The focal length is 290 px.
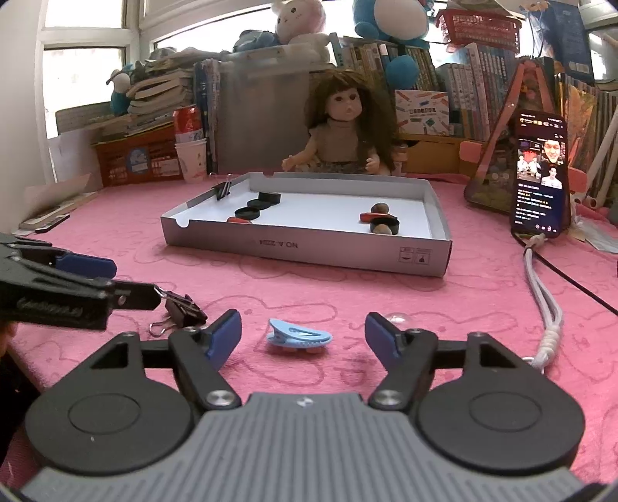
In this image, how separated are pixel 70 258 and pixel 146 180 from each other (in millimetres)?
640

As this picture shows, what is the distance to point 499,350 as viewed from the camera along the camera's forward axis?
71 millimetres

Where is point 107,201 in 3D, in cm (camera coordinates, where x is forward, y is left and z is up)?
(55.5, 46.6, 10.6)

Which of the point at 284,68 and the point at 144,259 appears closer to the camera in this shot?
the point at 144,259

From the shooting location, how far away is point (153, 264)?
275 millimetres

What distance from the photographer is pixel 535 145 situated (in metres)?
0.274

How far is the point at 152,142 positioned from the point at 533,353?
852mm

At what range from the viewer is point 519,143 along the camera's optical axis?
0.949 feet

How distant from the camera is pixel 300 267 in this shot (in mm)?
261

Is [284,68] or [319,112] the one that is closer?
[319,112]

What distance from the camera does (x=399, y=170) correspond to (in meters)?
0.534

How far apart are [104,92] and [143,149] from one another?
356 millimetres

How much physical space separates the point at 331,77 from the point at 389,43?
0.227 metres

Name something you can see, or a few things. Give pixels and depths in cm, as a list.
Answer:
- light blue hair clip (298, 340): 16.4 cm
- black binder clip (182, 311): 17.4 cm
- grey cardboard tray (309, 252): 25.8 cm
- phone (539, 176): 27.7 cm
- doll (346, 127): 50.2 cm

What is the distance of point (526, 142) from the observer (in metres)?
0.282

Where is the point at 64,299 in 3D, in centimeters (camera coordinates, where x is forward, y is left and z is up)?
(10.1, 11.7, -2.5)

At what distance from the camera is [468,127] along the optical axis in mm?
510

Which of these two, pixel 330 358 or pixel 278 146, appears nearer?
pixel 330 358
